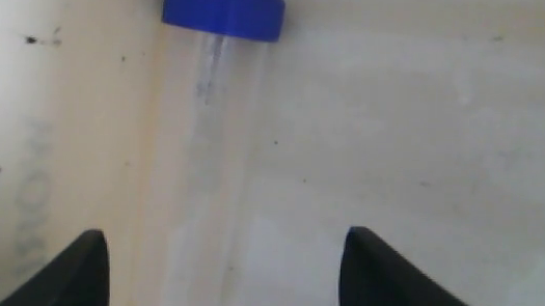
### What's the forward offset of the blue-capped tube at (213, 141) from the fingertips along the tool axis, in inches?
roughly 2.1 inches

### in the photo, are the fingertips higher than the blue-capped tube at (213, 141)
no

